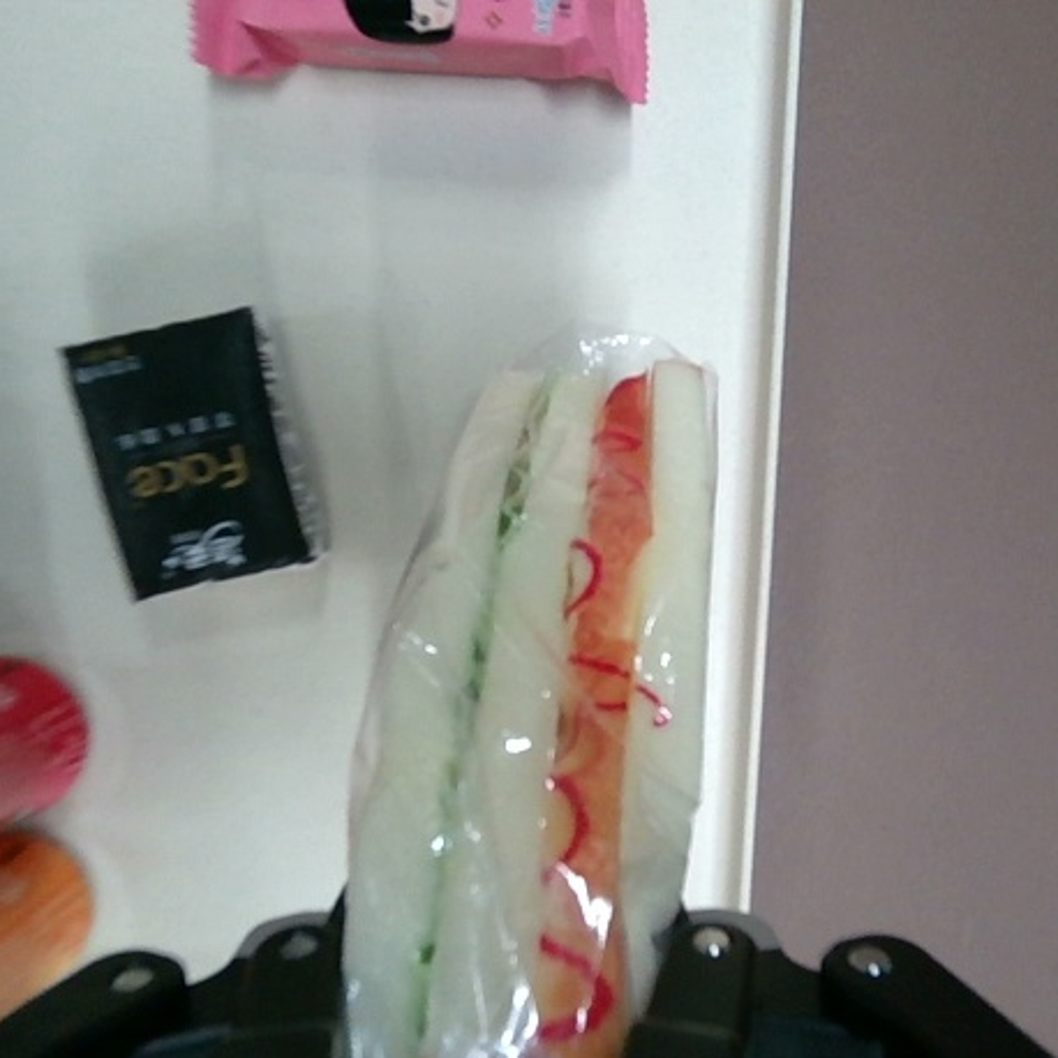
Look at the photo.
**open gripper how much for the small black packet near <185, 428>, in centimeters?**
5.1 centimeters

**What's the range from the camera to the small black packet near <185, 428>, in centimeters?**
23.8 centimeters

